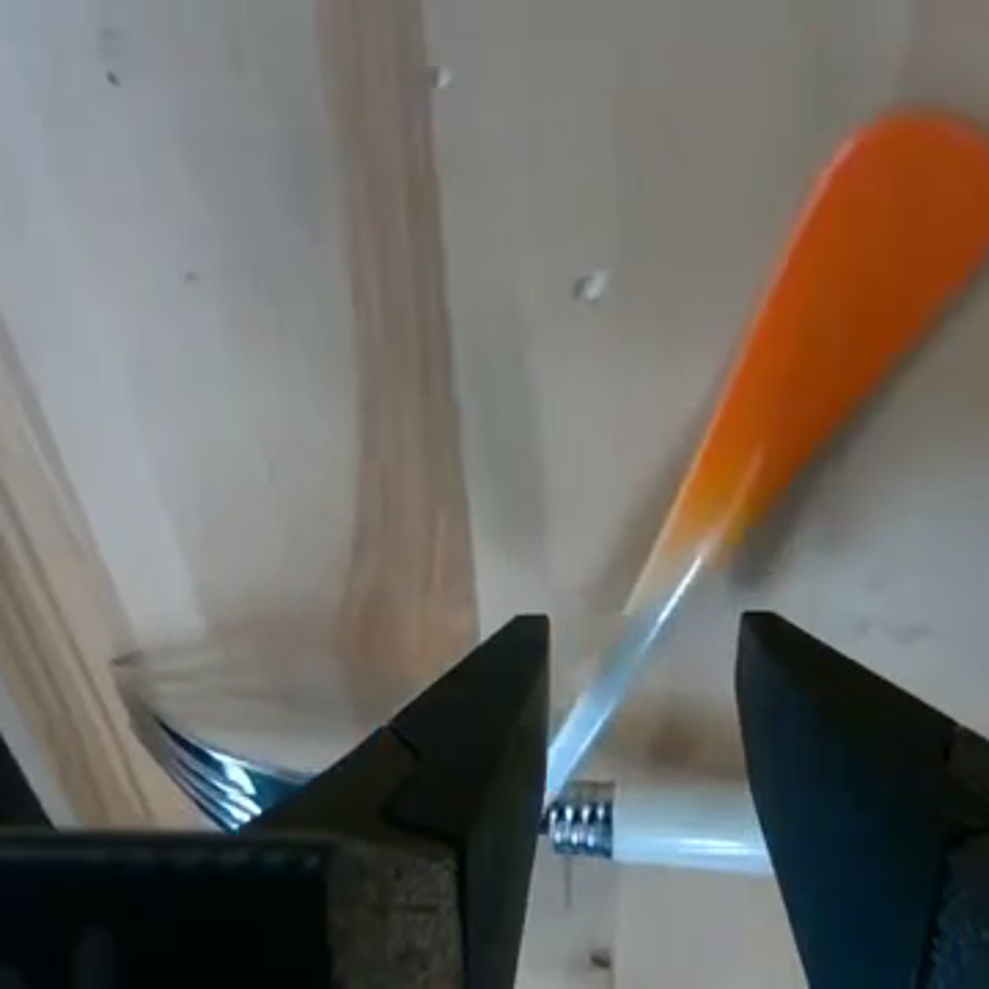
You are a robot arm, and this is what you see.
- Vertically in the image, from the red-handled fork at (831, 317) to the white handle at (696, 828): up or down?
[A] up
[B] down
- B
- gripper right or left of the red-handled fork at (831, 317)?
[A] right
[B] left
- B
